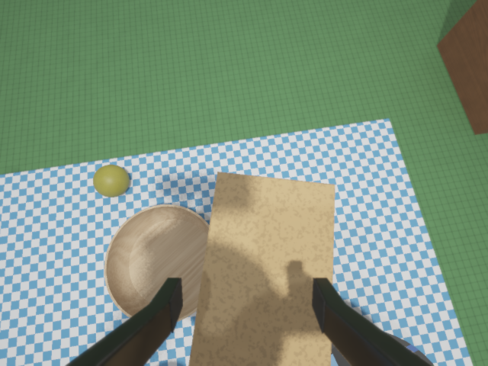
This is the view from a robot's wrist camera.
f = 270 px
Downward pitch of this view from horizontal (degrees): 74
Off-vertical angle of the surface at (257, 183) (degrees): 90
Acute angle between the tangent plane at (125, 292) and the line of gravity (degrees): 19
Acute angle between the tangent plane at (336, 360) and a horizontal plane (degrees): 0
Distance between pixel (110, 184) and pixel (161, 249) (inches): 4
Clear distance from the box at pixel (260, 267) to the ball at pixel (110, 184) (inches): 6
